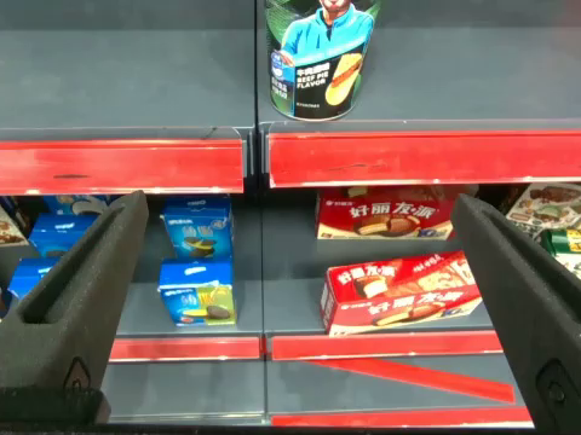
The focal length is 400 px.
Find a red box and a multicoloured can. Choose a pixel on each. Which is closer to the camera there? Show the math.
Red box: at (392, 294), depth ≈ 56.6 cm
Multicoloured can: at (320, 29), depth ≈ 25.2 cm
Compare the depths: 25.2 < 56.6
Closer: multicoloured can
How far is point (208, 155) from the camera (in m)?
0.30
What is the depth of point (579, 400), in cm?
7.2
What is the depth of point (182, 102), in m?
0.30
